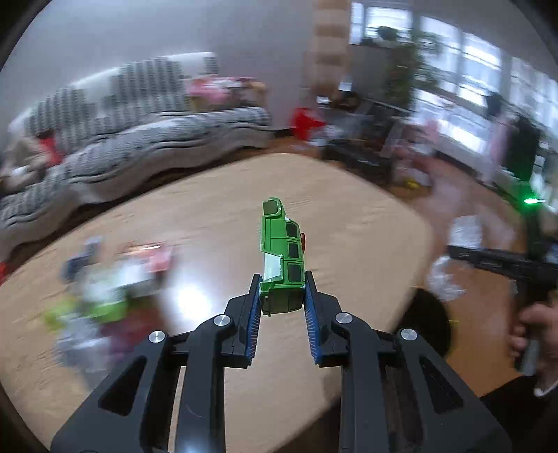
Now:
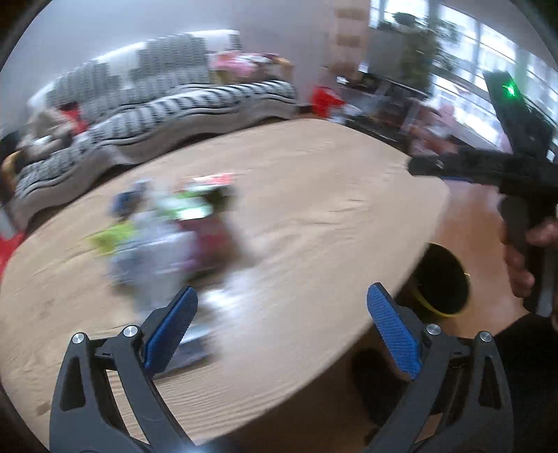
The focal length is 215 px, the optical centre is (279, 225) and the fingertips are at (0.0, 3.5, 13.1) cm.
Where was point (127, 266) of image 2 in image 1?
[65, 356]
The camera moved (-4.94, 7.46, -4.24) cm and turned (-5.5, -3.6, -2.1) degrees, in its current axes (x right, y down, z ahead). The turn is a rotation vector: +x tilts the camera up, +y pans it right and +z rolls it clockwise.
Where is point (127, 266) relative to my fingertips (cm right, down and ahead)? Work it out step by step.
Match in image 1: (65, 356)
Lens distortion: too large to triangulate
Depth ≈ 17.2 cm
Right of the camera ≈ -15.3 cm
Down from the camera ≈ 4.1 cm
Offset = (right, down, depth) − fingertips = (-15.3, 4.1, 17.2) − (0.0, 3.5, 13.1) = (-15.3, 0.6, 4.1) cm
Would the fingertips close on that exact spot? no
